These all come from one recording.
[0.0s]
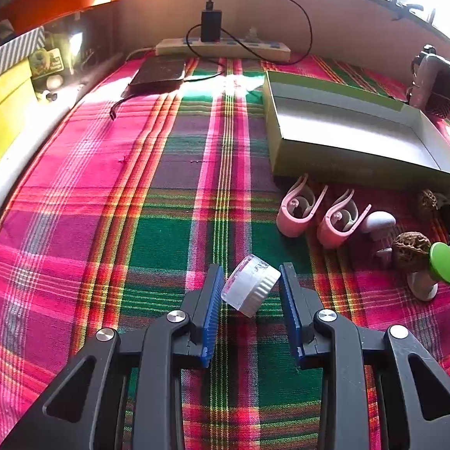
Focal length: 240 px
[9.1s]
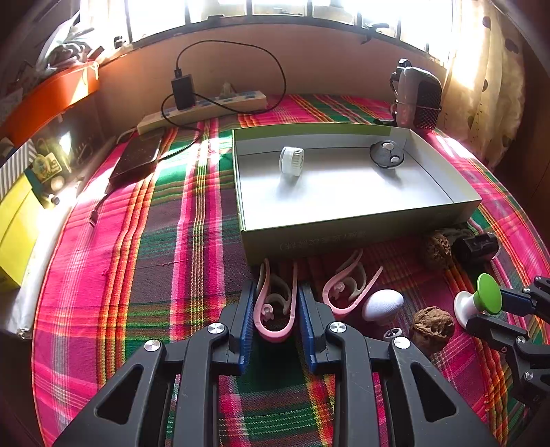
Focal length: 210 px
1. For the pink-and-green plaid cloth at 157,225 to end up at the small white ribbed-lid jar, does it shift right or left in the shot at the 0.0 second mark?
right
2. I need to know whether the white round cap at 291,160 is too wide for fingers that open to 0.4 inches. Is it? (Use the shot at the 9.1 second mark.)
yes
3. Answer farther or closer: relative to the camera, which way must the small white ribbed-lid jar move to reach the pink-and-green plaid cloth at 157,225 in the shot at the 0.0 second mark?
farther
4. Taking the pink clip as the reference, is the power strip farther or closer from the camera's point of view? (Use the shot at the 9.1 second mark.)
farther
